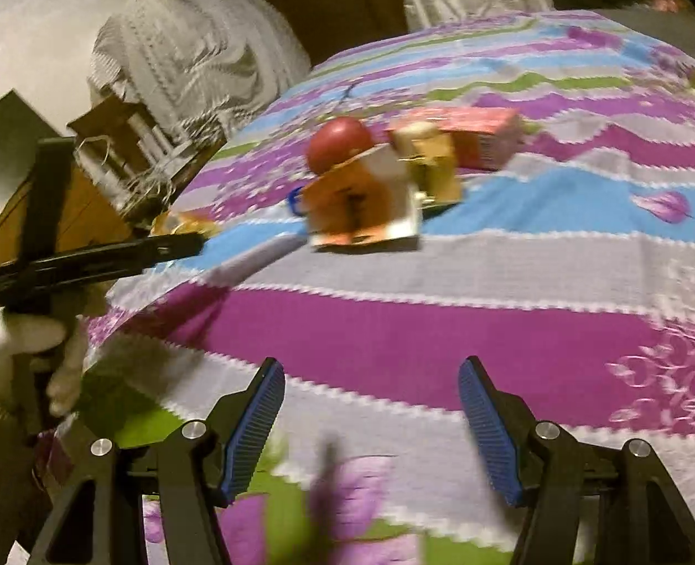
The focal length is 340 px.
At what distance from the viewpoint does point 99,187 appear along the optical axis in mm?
1073

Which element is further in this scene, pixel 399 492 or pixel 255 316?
pixel 255 316

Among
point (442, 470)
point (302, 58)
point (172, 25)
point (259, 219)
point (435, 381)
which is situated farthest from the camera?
point (302, 58)

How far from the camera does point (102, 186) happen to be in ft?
3.554

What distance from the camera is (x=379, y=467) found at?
130mm

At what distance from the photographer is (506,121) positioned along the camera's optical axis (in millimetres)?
235

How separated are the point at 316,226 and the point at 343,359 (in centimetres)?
11.5

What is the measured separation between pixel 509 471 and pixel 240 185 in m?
0.462

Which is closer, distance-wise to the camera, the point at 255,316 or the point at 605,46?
the point at 255,316

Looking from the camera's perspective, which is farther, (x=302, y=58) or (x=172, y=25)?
(x=302, y=58)

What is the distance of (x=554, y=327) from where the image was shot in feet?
0.457

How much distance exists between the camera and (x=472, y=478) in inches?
4.34

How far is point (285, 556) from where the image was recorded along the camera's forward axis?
0.111m

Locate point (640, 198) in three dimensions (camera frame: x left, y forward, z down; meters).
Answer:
(-0.194, 0.160, -0.056)

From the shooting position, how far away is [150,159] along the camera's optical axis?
1.282 meters

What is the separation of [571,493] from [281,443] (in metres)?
0.138

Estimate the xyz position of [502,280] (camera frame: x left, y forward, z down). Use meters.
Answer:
(-0.084, 0.172, -0.001)

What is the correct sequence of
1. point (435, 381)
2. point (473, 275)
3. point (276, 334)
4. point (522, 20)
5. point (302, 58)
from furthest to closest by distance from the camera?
point (302, 58), point (522, 20), point (276, 334), point (473, 275), point (435, 381)

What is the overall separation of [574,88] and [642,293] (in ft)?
1.045

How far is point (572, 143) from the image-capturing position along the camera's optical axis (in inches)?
8.78

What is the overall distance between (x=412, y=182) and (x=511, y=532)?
0.699 ft

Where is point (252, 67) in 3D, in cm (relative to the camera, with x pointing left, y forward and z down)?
(49.8, 142.8, -107.6)

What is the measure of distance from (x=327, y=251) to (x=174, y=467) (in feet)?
0.677
